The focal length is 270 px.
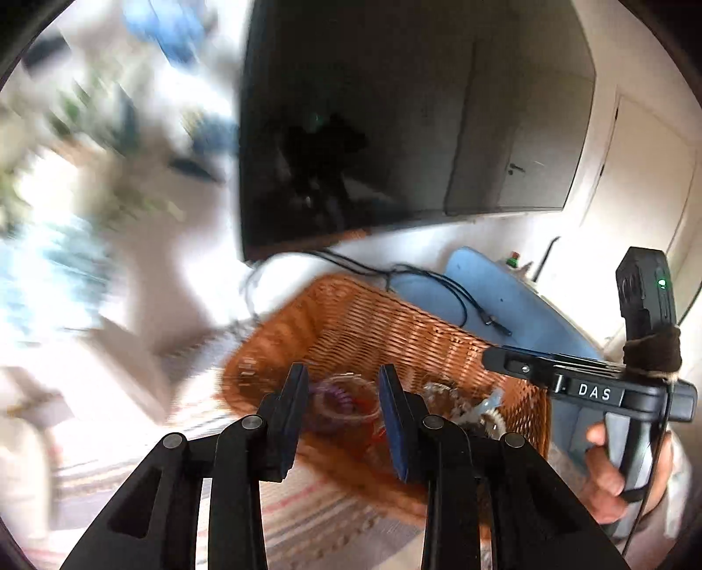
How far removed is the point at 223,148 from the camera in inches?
7.01

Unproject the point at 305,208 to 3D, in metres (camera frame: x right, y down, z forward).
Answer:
(-0.025, -0.055, 0.157)

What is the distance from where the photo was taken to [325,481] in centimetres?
15.0

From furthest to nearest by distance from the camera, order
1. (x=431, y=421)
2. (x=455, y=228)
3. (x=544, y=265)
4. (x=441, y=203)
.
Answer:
1. (x=544, y=265)
2. (x=455, y=228)
3. (x=441, y=203)
4. (x=431, y=421)

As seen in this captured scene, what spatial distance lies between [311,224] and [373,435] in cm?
18.0

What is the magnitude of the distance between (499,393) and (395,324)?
143 mm

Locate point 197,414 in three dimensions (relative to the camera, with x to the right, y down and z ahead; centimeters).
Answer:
(-14.6, 11.4, 22.0)

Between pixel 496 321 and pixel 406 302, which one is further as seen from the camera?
pixel 496 321

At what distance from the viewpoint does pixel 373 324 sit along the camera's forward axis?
0.981ft

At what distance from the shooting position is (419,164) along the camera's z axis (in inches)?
7.34

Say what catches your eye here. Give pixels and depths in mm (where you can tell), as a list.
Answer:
- clear beaded bracelet (351,406)
- brown wicker basket (395,325): 288 mm
- purple coil band (327,395)
- dark TV screen (413,119): 156 mm
- striped cloth (316,518): 170 mm

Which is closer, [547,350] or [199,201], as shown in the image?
[199,201]

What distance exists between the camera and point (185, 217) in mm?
203

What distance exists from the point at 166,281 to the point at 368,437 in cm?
24.1

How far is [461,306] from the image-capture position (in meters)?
0.42

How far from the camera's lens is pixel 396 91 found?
0.443ft

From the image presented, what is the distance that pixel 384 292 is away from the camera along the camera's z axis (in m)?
0.29

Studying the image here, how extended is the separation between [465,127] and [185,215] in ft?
0.85
